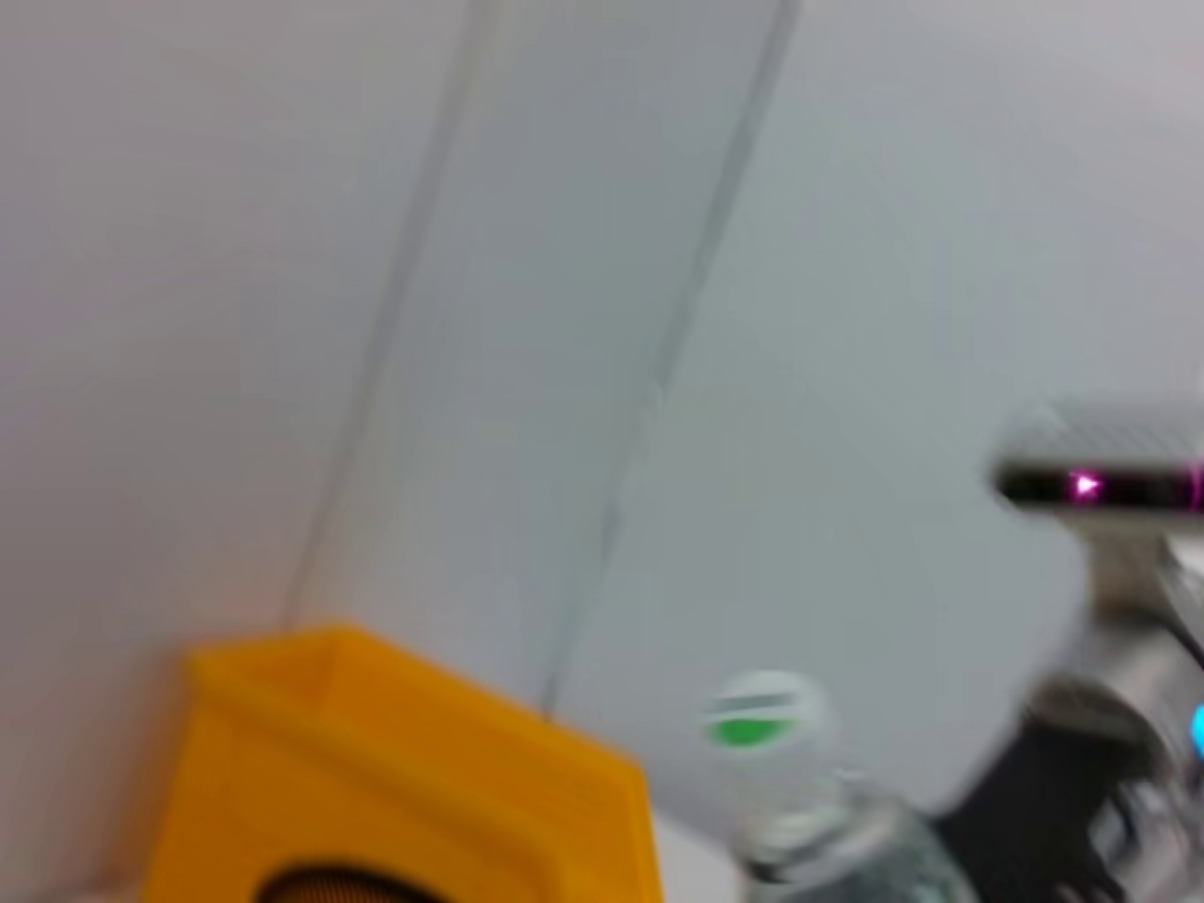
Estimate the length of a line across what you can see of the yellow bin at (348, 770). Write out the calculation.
Real size ≈ 21.0 cm
Opposite edges: (179, 765), (634, 765)
Apparent size = 634 - 179 = 455 px
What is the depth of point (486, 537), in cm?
75.1
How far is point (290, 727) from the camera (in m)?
0.479
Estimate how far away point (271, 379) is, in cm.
50.5
